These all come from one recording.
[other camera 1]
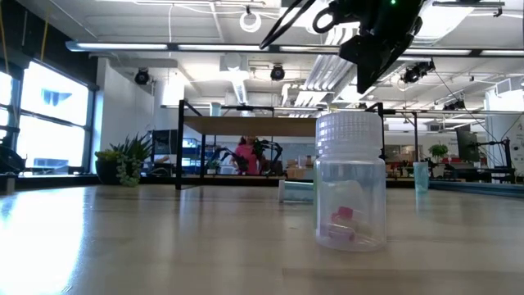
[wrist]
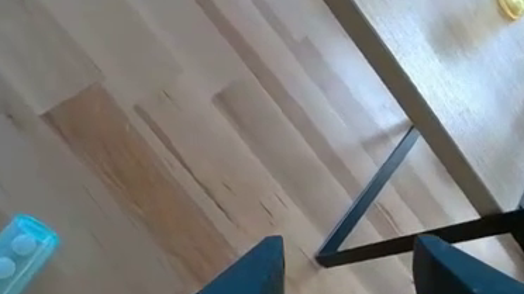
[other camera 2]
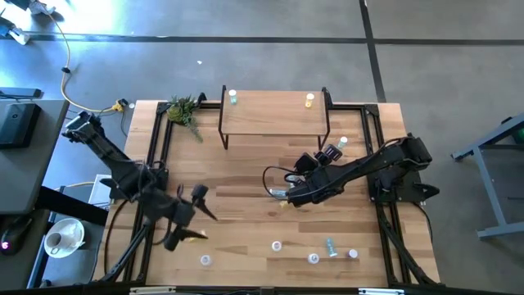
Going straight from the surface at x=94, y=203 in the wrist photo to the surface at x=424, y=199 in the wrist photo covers 274 mm.
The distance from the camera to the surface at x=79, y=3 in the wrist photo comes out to 287 mm.
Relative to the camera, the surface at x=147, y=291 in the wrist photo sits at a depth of 250 mm.
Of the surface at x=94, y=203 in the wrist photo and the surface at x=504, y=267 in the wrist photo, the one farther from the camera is the surface at x=504, y=267 in the wrist photo.
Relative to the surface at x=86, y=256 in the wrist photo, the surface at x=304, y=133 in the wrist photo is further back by 104 mm.
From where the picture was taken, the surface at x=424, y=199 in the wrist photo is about 395 mm away.
